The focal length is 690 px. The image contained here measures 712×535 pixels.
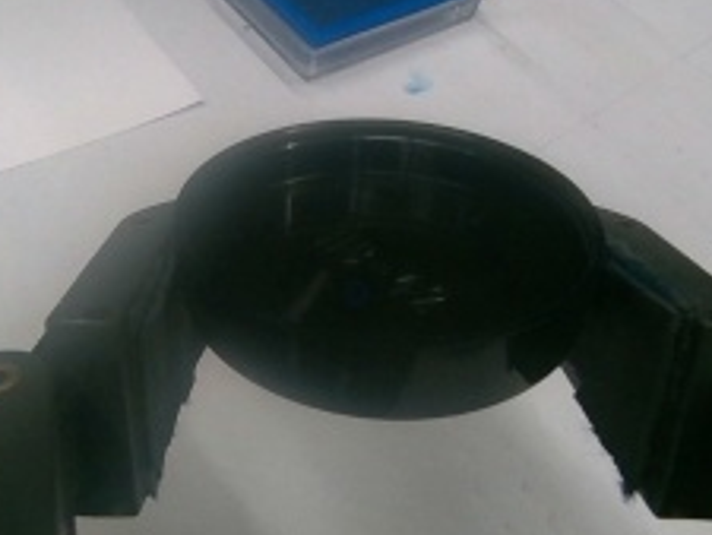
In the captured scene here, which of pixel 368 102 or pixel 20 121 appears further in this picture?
pixel 368 102

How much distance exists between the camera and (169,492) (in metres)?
0.155

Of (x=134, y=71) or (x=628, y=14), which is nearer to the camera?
(x=134, y=71)

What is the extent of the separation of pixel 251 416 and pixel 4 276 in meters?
0.074

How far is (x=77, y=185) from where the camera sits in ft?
0.639

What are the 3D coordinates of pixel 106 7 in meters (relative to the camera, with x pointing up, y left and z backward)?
(0.094, 0.090, -0.239)

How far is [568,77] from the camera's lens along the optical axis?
270 millimetres

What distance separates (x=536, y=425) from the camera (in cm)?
18.3

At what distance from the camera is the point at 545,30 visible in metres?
0.285

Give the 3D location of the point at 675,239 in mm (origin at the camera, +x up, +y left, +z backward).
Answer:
(10, -105, -231)

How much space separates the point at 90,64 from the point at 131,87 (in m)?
0.017

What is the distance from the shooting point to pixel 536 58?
0.894 feet

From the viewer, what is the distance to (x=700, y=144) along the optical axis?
26.3 centimetres

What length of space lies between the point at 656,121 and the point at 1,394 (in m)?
0.259

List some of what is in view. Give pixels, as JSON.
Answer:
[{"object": "round black cap", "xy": [384, 267]}]

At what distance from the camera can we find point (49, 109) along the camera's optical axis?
20.8cm

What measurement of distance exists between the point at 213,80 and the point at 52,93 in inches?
2.06

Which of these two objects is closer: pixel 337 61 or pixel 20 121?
pixel 20 121
